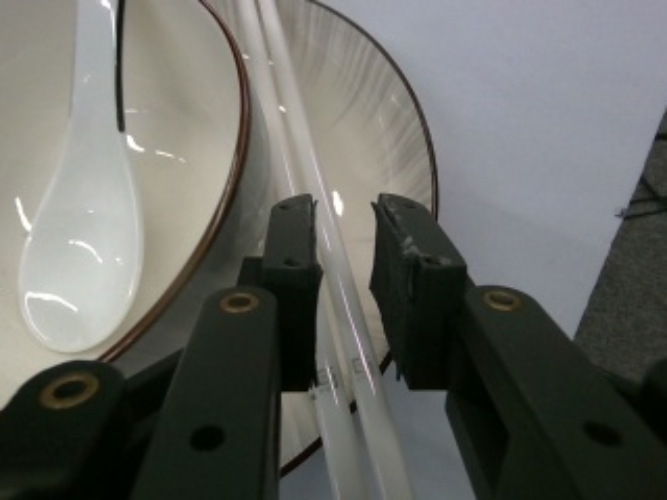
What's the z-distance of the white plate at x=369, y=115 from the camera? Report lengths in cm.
15.1 centimeters
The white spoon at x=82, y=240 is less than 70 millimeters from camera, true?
nope
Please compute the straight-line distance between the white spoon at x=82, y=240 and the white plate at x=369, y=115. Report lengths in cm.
9.8 centimeters
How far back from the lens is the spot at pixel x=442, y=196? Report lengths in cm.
15.6 centimeters
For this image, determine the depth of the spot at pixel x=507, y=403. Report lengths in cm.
6.0 centimeters
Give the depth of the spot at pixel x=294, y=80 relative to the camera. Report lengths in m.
0.157 meters
